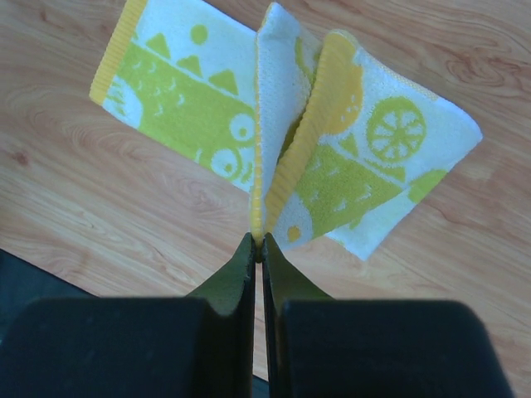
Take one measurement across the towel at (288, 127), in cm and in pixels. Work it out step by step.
Actual size ≈ 29.3 cm
Endpoints: (122, 14), (410, 210)
Apparent size = √((410 − 122)² + (210 − 14)²) = 348 px
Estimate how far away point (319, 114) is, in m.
0.193
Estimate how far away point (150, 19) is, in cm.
27.0
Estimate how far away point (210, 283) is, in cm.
8.9
